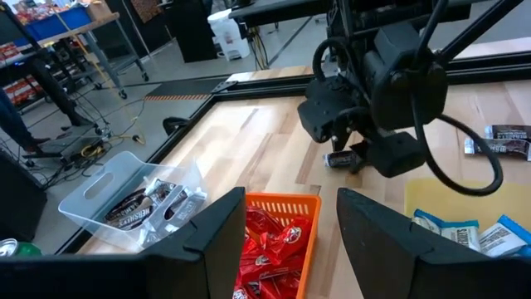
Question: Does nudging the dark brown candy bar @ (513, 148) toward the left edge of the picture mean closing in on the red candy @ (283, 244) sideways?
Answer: Yes

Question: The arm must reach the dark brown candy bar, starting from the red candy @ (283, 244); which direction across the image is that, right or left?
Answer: Right

